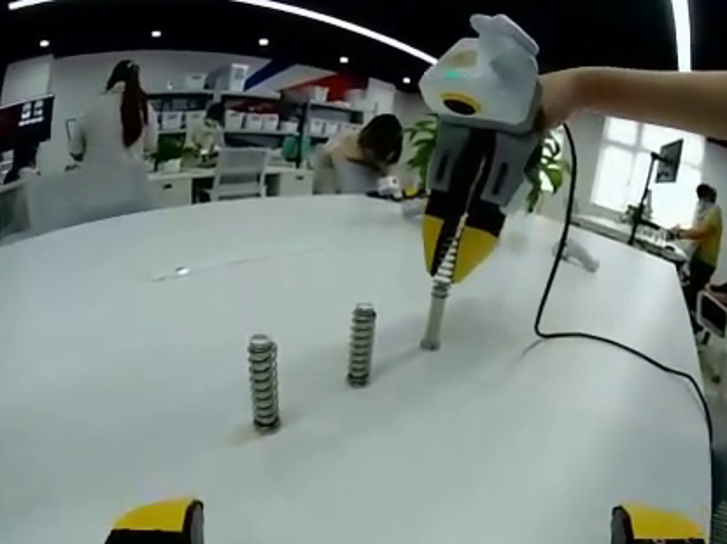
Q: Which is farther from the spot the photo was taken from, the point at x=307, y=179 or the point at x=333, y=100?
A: The point at x=333, y=100
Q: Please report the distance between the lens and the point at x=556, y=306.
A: About 0.45 m
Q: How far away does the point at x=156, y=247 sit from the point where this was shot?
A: About 0.56 m
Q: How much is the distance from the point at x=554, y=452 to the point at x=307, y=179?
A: About 3.34 m
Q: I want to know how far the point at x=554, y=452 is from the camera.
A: About 0.19 m
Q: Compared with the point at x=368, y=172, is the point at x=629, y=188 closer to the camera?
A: No
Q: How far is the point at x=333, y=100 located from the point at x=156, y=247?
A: About 6.32 m
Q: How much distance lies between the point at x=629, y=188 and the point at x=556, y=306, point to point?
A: About 5.30 m
